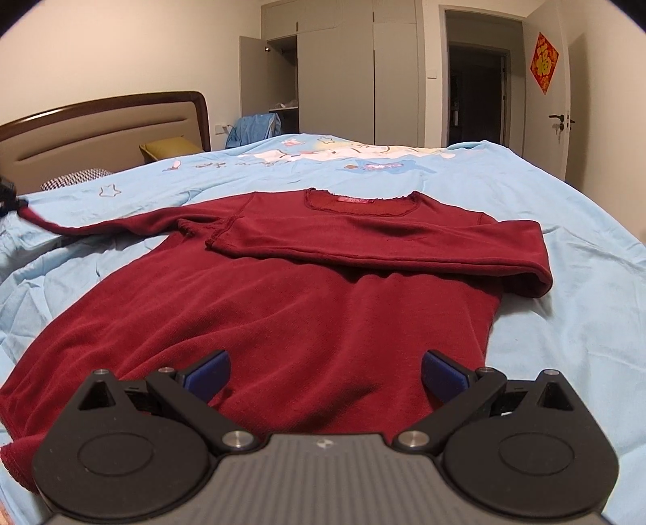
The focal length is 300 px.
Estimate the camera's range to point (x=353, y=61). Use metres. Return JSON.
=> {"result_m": 2.44}
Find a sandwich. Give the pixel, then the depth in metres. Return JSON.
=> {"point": null, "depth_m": null}
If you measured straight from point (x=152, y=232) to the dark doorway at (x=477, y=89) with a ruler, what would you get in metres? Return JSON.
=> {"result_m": 4.57}
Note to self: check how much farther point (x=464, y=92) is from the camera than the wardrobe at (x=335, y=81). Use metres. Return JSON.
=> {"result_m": 0.75}
